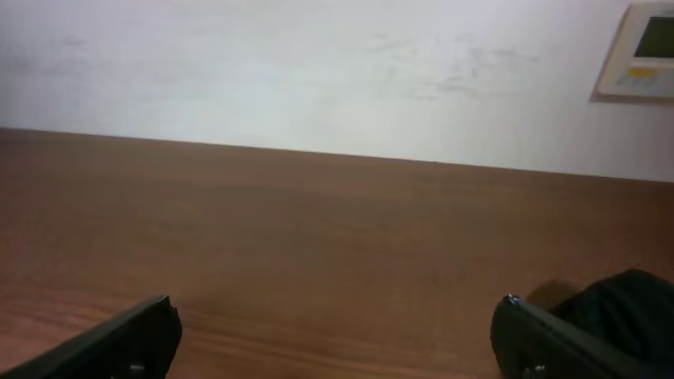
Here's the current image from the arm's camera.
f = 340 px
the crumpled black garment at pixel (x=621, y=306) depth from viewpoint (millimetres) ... 252
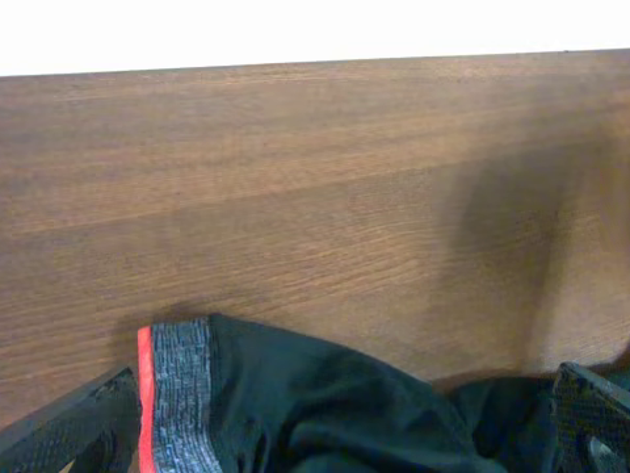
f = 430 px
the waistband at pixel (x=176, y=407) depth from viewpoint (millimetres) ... 259
